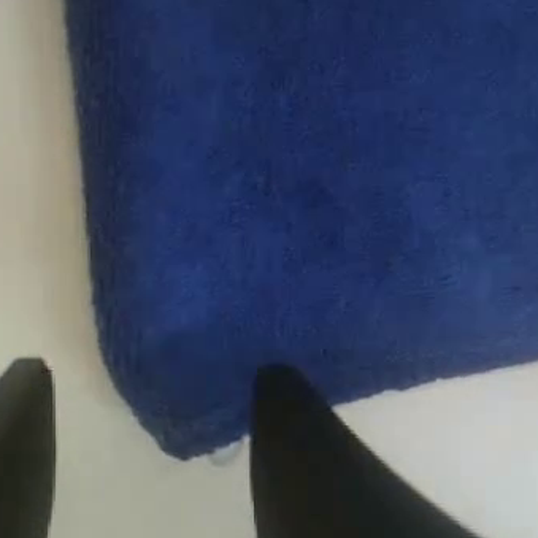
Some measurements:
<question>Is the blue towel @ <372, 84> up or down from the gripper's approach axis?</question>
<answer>up</answer>
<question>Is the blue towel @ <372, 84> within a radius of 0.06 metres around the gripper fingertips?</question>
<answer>no</answer>
